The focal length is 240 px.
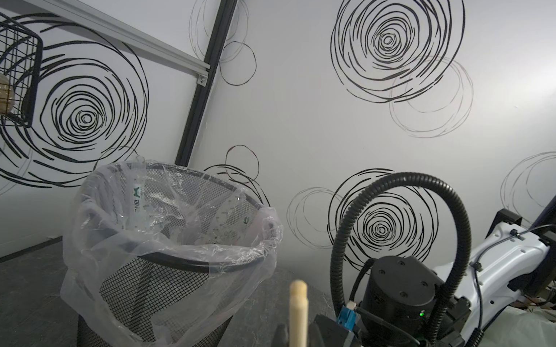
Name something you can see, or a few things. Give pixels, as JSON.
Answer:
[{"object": "clear liner", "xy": [160, 331]}]

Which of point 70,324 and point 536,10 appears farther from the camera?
point 536,10

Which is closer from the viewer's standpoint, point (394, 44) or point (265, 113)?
point (394, 44)

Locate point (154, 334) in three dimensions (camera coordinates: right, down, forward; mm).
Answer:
(-127, 157, 250)

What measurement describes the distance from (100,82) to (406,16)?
72.4cm

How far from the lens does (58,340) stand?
0.38 metres

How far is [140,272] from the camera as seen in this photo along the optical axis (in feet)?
0.77

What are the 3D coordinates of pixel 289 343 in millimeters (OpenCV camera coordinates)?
(4, 49, 71)

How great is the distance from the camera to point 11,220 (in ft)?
1.57

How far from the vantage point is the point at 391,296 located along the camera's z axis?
0.653 feet

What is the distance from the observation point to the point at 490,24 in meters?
0.58

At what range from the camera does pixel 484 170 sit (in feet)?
2.02

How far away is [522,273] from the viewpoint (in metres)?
0.33

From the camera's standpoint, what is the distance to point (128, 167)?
35.3cm

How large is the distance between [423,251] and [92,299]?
0.76 meters

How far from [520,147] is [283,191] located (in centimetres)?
64.7

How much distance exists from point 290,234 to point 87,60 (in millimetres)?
626

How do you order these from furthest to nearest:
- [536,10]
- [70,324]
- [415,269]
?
[536,10] → [70,324] → [415,269]
